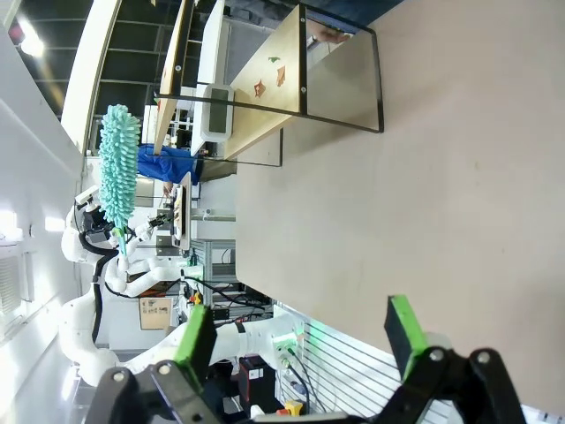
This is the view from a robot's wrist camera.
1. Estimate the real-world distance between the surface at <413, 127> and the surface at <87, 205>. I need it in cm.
About 83.5cm
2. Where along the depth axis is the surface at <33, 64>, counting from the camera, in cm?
About 335.5cm
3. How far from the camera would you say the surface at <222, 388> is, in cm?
About 251.4cm
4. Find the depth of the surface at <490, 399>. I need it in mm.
About 73mm
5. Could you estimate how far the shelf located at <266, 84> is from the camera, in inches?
About 21.2in
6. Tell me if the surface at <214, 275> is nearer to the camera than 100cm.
No
